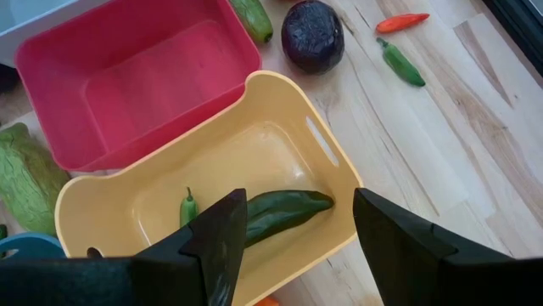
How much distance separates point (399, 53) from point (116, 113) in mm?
307

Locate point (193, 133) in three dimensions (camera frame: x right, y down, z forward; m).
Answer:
(-0.071, -0.018, 0.238)

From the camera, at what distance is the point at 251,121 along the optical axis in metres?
0.278

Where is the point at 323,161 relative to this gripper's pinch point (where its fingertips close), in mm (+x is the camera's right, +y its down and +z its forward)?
(33, -13, 138)

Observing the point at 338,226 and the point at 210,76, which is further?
the point at 210,76

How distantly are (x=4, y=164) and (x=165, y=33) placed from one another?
7.57 inches

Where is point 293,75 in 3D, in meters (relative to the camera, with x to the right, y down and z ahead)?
(0.019, -0.085, 0.295)

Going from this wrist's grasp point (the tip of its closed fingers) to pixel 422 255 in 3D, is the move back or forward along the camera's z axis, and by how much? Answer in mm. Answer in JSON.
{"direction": "back", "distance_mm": 45}

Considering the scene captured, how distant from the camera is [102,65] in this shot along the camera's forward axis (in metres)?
0.290

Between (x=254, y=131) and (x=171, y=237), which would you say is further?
(x=254, y=131)

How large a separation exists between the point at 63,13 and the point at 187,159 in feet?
0.523

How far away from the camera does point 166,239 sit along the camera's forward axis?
67mm

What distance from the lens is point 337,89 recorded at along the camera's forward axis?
29.1 cm

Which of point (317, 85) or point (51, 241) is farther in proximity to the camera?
point (317, 85)

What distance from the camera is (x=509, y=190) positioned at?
26.9 cm

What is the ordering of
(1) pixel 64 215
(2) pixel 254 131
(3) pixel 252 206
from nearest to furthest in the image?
(1) pixel 64 215
(3) pixel 252 206
(2) pixel 254 131

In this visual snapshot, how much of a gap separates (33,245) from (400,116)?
1.100 ft

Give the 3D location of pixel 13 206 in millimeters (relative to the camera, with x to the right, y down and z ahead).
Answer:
(-228, 46, 238)

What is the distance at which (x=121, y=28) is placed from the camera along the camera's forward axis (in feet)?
0.873

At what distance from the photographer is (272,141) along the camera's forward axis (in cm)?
27.9

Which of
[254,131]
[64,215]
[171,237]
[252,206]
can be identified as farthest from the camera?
[254,131]

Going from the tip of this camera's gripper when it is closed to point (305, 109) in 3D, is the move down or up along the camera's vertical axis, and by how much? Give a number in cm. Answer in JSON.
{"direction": "up", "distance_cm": 5.4}

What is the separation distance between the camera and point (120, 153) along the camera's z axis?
22.1 centimetres

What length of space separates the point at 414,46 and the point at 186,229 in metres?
0.317

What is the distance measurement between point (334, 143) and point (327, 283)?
142 mm

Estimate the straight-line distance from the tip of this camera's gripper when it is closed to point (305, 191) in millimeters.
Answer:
141

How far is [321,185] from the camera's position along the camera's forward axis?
10.40 inches
